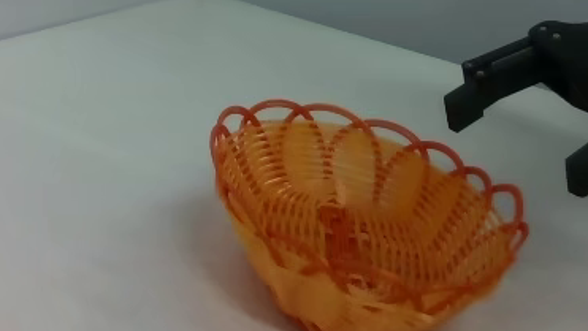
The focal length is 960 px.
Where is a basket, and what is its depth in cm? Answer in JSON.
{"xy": [414, 262], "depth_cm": 42.6}
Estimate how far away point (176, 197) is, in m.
0.484
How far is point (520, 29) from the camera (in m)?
0.839
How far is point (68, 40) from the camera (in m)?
0.702
